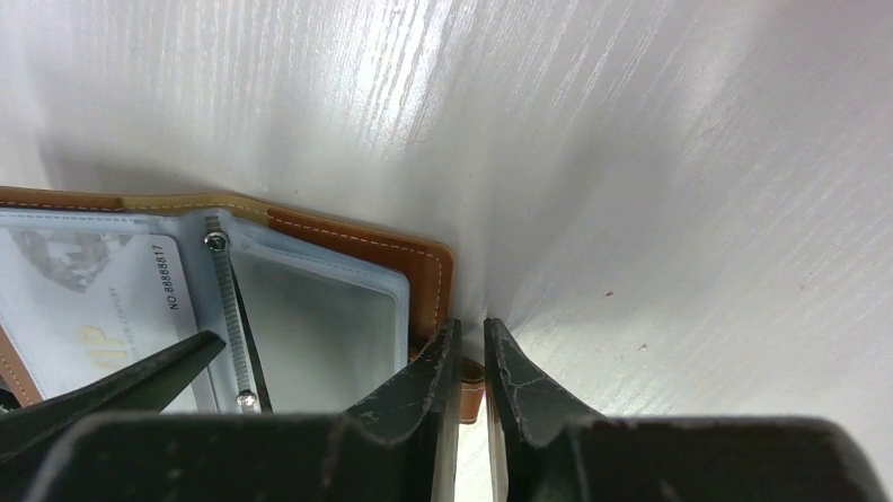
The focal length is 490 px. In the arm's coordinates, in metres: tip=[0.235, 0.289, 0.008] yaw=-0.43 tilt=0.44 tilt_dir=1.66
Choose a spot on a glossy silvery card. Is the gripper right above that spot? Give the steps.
Glossy silvery card: at (94, 292)
Where the gripper would land: (471, 324)
Offset right in the picture ≈ -0.117 m
Offset up in the picture ≈ 0.008 m
Picture right, in the arm's axes = (cos(yaw), sin(yaw)) = (cos(-0.43), sin(-0.43)) = (0.909, -0.417)
Picture up, in the arm's axes = (-sin(yaw), cos(yaw)) = (0.417, 0.909)
Move = offset right × picture right + offset up × picture up = -0.117 × (0.909, -0.417) + 0.008 × (0.417, 0.909) = (-0.103, 0.056) m
Target = tip + move = (0.235, 0.289) + (-0.103, 0.056) = (0.132, 0.345) m
Distance to move = √((-0.103)² + 0.056²) = 0.117 m
Lined up (within 0.02 m)? 0.117 ≥ 0.02, so no
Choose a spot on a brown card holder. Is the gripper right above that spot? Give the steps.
Brown card holder: at (420, 258)
Where the gripper would land: (471, 324)
Offset right in the picture ≈ -0.014 m
Offset up in the picture ≈ 0.023 m
Picture right, in the arm's axes = (cos(yaw), sin(yaw)) = (cos(-0.43), sin(-0.43)) = (0.909, -0.417)
Picture up, in the arm's axes = (-sin(yaw), cos(yaw)) = (0.417, 0.909)
Move = offset right × picture right + offset up × picture up = -0.014 × (0.909, -0.417) + 0.023 × (0.417, 0.909) = (-0.003, 0.027) m
Target = tip + move = (0.235, 0.289) + (-0.003, 0.027) = (0.232, 0.316) m
Distance to move = √((-0.003)² + 0.027²) = 0.027 m
Lined up (within 0.02 m)? 0.027 ≥ 0.02, so no
